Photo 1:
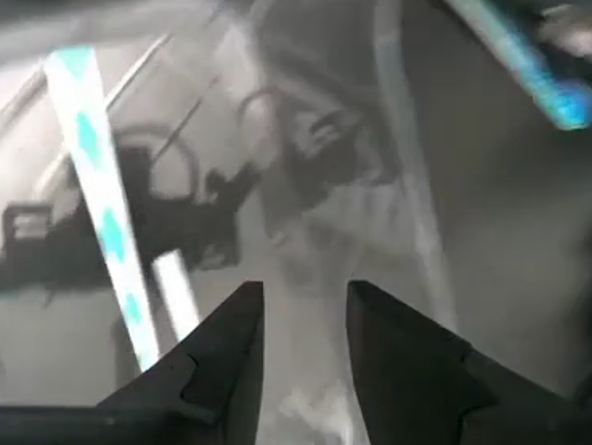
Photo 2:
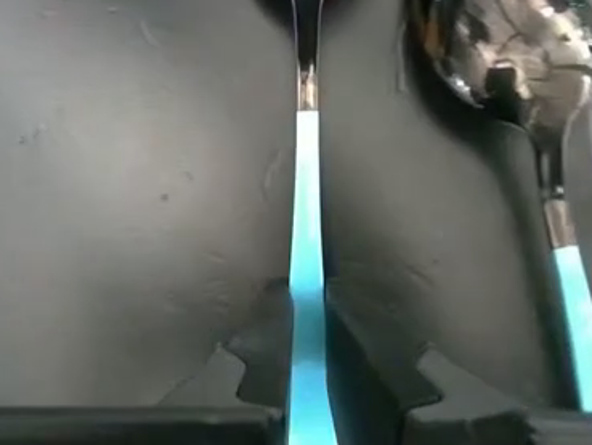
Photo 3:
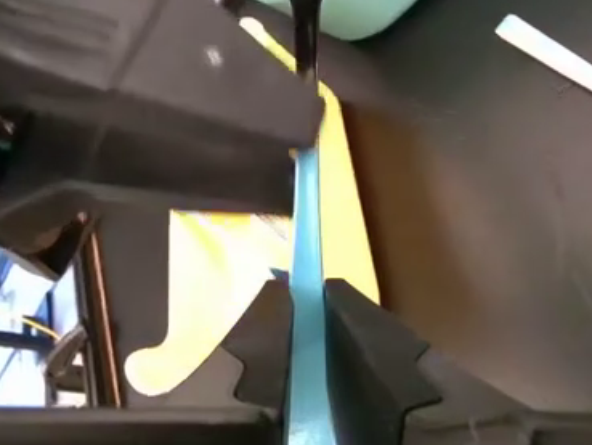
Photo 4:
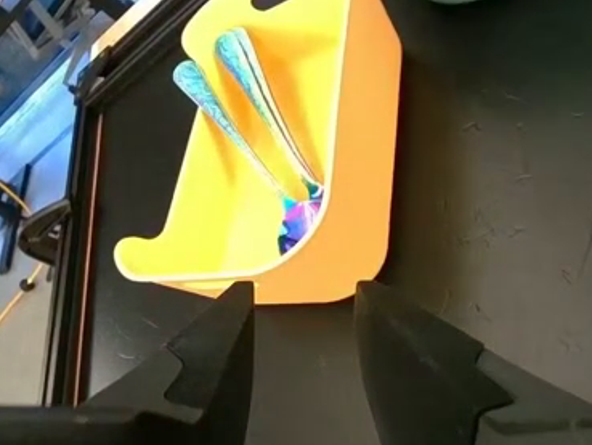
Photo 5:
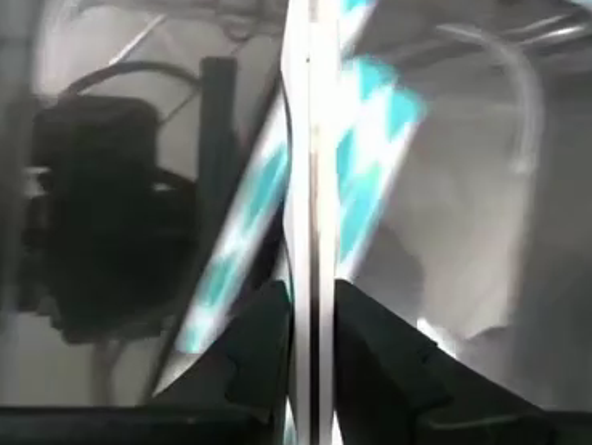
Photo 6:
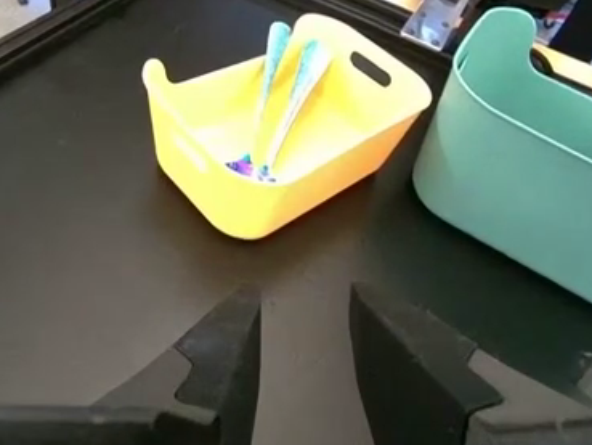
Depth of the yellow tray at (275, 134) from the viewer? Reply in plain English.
The yellow tray at (275, 134) lies at roughly 43.2 centimetres from the camera.
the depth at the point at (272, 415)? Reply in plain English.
The point at (272, 415) lies at roughly 28.8 centimetres from the camera.
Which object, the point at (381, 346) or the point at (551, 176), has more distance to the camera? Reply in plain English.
Between the point at (381, 346) and the point at (551, 176), the object deeper in the scene is the point at (551, 176).
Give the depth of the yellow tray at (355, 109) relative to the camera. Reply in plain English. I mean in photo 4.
The camera's distance to the yellow tray at (355, 109) comes out to 23.6 centimetres.
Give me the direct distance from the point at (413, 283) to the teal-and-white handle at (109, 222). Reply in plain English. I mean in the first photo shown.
The 3D distance between the point at (413, 283) and the teal-and-white handle at (109, 222) comes to 14.3 centimetres.
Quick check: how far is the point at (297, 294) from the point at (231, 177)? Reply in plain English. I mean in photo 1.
Taking depth into account, the point at (297, 294) and the point at (231, 177) are 6.0 centimetres apart.
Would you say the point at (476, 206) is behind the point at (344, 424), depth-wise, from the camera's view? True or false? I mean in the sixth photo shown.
True
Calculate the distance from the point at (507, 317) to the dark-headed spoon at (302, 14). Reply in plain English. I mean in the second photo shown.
Between the point at (507, 317) and the dark-headed spoon at (302, 14), the distance is 7.0 centimetres.
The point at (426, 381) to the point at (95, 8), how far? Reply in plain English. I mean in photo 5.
The vector from the point at (426, 381) to the point at (95, 8) has a length of 9.9 centimetres.
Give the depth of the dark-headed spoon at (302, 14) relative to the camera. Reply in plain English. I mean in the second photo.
The camera is separated from the dark-headed spoon at (302, 14) by 9.9 centimetres.
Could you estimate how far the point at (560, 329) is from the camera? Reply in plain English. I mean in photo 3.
The camera's distance to the point at (560, 329) comes out to 20.1 centimetres.
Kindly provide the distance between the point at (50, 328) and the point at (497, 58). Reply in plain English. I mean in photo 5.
Measured in 3D, the distance from the point at (50, 328) to the point at (497, 58) is 13.9 centimetres.
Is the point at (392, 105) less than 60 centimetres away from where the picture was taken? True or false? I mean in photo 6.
True
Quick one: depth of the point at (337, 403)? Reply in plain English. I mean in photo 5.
The camera's distance to the point at (337, 403) comes out to 9.1 centimetres.
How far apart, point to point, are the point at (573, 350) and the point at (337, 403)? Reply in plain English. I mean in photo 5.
Measured point to point, the point at (573, 350) and the point at (337, 403) are 11.9 centimetres apart.
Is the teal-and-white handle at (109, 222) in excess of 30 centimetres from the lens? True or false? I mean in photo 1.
False
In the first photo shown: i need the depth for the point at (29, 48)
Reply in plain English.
The estimated depth of the point at (29, 48) from the camera is 18.3 centimetres.
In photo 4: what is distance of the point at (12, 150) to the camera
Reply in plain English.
The range from the camera to the point at (12, 150) is 319.0 centimetres.
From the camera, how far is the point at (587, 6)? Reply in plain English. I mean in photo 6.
The z-distance from the camera to the point at (587, 6) is 84.4 centimetres.
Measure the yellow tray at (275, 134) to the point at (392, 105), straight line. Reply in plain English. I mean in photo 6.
The direct distance between the yellow tray at (275, 134) and the point at (392, 105) works out to 10.0 centimetres.
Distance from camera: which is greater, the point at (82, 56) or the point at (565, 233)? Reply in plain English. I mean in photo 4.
Of the point at (82, 56) and the point at (565, 233), the one farther from the camera is the point at (82, 56).
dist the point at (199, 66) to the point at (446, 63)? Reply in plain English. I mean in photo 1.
distance from the point at (199, 66) to the point at (446, 63) is roughly 11.8 centimetres
